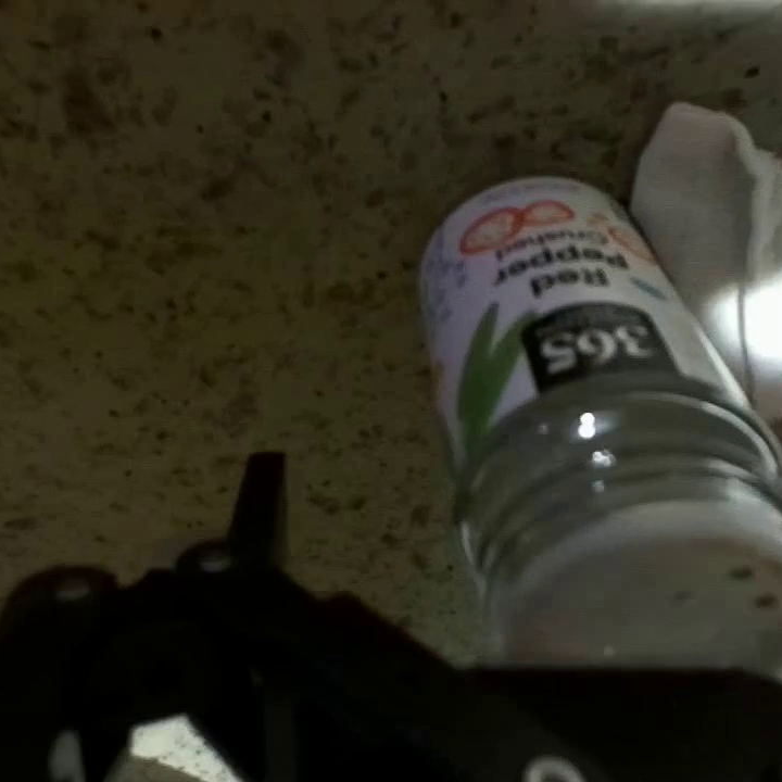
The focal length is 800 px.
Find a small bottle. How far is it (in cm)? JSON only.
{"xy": [644, 568], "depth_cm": 10.2}
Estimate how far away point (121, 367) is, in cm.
20.4
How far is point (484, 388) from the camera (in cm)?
12.7
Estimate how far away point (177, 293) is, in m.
0.191
